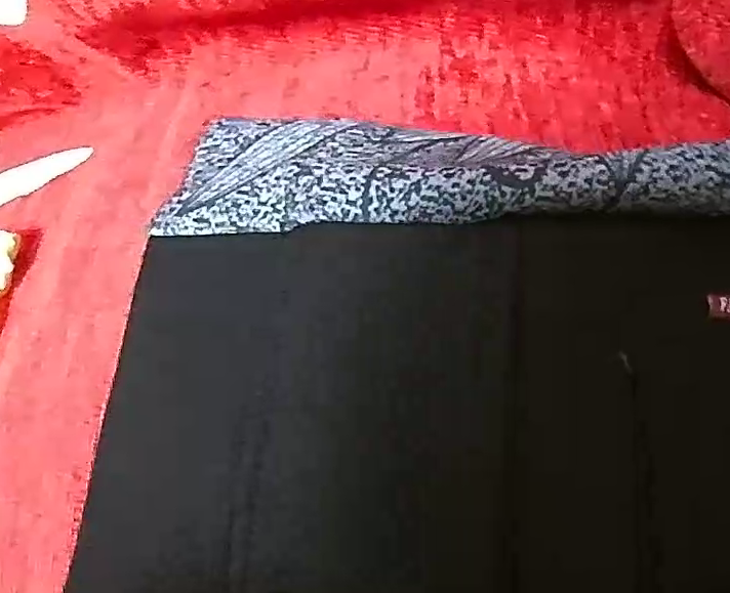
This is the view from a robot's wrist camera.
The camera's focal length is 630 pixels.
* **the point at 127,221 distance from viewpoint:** 8 inches.
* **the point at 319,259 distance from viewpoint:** 6 inches.
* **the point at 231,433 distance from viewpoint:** 6 inches.
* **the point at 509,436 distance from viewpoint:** 5 inches.
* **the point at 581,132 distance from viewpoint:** 7 inches.
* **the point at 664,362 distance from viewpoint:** 5 inches.
